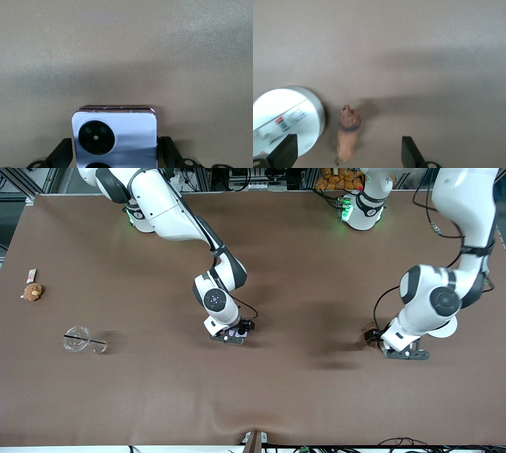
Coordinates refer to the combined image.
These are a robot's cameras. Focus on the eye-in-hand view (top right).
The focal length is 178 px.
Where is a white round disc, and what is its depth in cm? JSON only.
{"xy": [288, 116], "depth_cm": 29.1}
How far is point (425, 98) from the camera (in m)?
0.305
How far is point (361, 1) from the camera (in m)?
0.289
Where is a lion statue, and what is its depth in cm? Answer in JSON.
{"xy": [349, 132], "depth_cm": 25.0}
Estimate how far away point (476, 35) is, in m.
0.289
